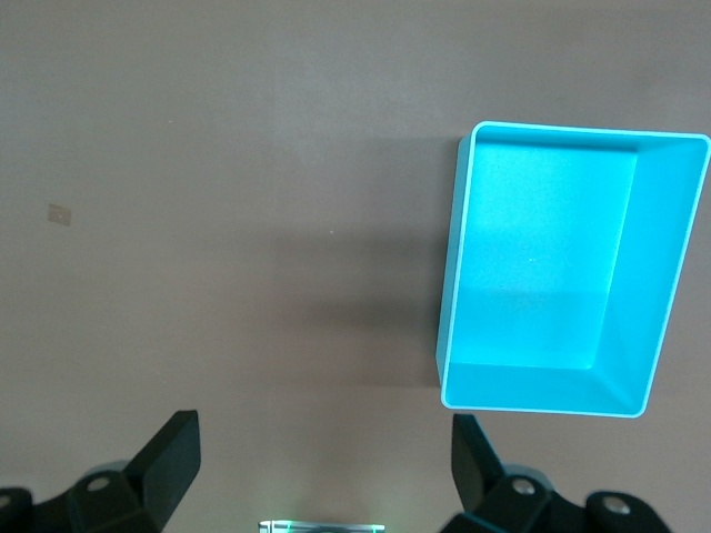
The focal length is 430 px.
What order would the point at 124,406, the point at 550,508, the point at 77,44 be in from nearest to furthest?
the point at 550,508 → the point at 77,44 → the point at 124,406

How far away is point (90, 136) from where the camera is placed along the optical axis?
1.735ft

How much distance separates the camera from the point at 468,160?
441 millimetres

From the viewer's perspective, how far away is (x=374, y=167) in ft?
1.750

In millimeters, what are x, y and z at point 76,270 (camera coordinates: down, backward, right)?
(3, -571, -378)

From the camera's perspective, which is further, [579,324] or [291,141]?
[579,324]

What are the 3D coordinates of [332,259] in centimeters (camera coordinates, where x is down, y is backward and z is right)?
(-1.2, -56.3, -3.3)

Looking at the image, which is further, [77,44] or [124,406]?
[124,406]

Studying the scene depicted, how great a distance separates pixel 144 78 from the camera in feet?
1.679

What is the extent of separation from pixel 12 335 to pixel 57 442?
174mm

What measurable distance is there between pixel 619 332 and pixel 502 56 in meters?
0.372

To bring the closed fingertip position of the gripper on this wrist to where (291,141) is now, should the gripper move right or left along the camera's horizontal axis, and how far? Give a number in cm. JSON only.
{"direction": "left", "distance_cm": 7.1}

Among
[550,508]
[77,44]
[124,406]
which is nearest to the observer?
[550,508]

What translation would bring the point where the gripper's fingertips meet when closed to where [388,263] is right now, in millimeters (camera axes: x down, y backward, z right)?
(-66, -399, 50)

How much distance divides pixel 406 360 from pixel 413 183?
241mm

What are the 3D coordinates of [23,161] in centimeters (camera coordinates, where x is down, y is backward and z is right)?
(-13.5, -53.7, -42.2)

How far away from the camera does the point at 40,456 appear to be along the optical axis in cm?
64.2

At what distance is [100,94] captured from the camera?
0.517m

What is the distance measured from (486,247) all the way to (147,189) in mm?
440

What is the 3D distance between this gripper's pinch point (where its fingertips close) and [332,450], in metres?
0.514

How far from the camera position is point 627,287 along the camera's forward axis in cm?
53.3

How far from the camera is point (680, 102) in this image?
1.674 ft

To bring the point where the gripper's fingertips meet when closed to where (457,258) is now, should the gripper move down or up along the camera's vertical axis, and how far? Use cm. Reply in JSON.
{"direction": "up", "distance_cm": 7.1}

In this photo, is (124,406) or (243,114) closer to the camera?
(243,114)

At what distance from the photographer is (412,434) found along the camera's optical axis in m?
0.625

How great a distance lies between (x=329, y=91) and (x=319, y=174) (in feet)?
0.325

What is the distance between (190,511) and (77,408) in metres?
0.233
